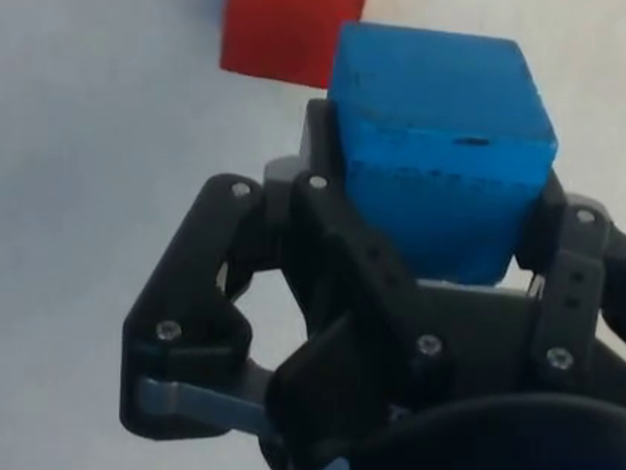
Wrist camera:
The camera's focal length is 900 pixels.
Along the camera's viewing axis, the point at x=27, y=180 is 426 millimetres out.
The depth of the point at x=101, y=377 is 504 millimetres.
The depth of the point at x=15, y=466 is 545 millimetres.
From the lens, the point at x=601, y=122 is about 421 millimetres away.
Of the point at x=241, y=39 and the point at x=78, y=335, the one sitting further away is the point at x=78, y=335.
